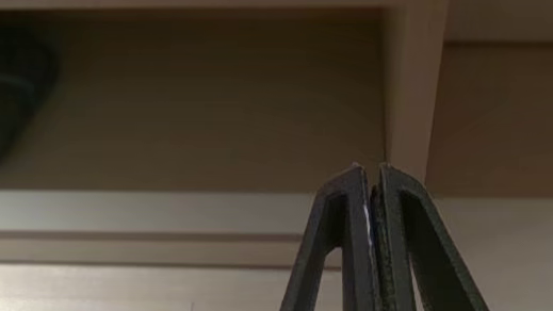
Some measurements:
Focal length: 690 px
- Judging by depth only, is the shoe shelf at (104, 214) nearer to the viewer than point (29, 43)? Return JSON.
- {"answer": true}
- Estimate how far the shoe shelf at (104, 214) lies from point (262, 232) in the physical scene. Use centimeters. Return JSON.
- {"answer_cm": 21.9}
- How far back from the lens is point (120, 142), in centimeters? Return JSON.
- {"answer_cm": 105.2}
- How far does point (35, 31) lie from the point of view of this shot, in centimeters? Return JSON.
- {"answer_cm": 124.9}
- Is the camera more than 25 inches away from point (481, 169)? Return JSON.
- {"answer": true}
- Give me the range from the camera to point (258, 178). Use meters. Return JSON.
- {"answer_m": 0.985}
